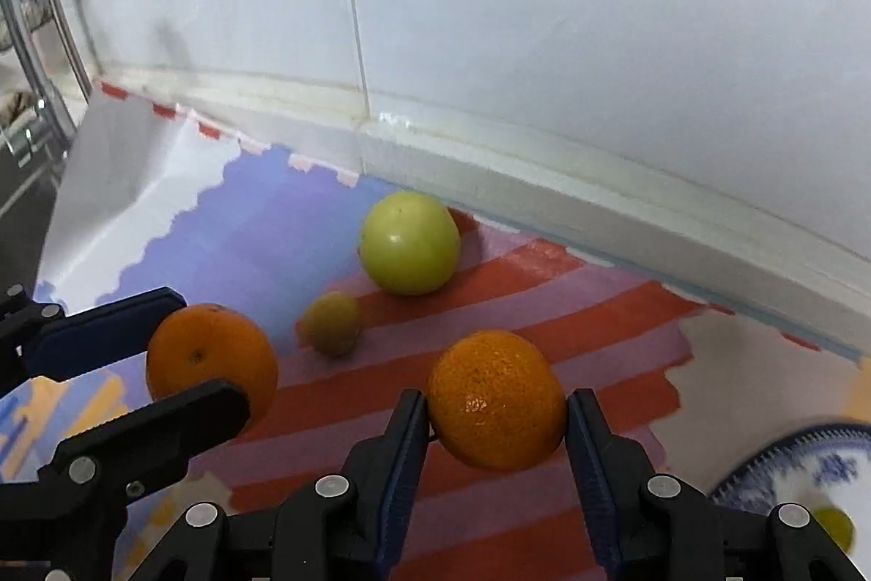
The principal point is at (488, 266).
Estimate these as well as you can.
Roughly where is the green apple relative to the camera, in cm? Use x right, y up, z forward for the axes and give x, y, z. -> (-3.8, 1.6, 19.5)
